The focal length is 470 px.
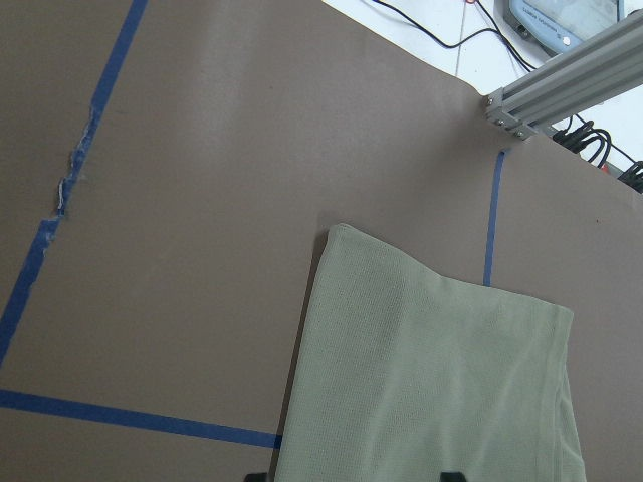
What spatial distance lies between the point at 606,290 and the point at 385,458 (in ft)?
1.262

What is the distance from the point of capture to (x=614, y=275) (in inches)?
23.84

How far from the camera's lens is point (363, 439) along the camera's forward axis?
15.10 inches

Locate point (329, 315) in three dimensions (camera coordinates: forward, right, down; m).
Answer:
(0.394, 0.006, 0.061)

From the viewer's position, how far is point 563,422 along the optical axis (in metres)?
0.503

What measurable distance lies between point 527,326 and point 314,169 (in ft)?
0.959

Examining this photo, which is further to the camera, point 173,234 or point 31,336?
point 173,234

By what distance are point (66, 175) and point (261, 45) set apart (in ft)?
0.659

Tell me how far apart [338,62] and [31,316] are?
13.26 inches

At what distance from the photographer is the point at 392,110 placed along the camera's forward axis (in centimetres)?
47.3

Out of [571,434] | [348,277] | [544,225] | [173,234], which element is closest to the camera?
[173,234]

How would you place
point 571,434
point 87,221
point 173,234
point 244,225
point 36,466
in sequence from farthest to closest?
point 571,434 > point 244,225 > point 173,234 > point 87,221 > point 36,466

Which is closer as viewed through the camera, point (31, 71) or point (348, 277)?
point (31, 71)

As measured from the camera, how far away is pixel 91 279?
1.035ft

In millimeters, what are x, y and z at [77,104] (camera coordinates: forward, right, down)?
(332, -174, -99)

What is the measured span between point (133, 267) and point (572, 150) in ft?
2.202

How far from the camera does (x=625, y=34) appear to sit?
1.319 feet

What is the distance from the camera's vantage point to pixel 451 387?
44.2 cm

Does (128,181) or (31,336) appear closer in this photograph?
(31,336)

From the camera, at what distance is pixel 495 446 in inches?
17.83

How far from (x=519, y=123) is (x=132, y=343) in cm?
45.8

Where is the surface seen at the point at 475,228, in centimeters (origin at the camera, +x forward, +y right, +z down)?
(49.9, 16.4, -1.6)

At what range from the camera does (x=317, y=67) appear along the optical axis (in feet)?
1.442
